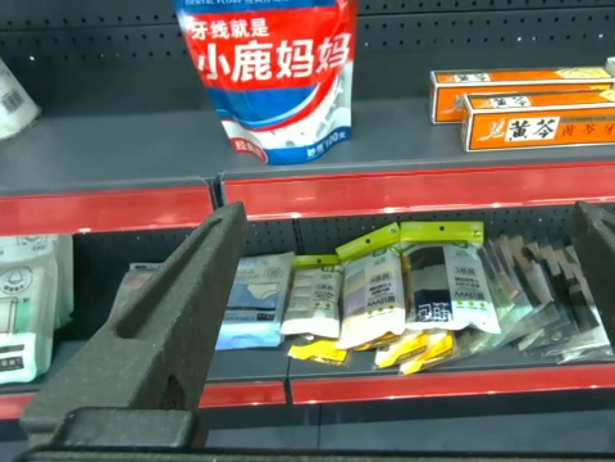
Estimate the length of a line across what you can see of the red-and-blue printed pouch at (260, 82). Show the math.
True size ≈ 13.0 cm
Edges: (203, 82), (351, 82)
Apparent size = 351 − 203 = 148 px
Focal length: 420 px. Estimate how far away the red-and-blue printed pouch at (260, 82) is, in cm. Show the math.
Depth = focal length × true size / apparent size = 420 × 13.0 / 148 = 36.9 cm
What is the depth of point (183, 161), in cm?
42.0
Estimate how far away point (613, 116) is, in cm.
40.8
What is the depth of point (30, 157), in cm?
44.0
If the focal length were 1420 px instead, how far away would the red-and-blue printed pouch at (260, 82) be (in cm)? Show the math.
Depth = focal length × true size / apparent size = 1420 × 13.0 / 148 = 124.7 cm
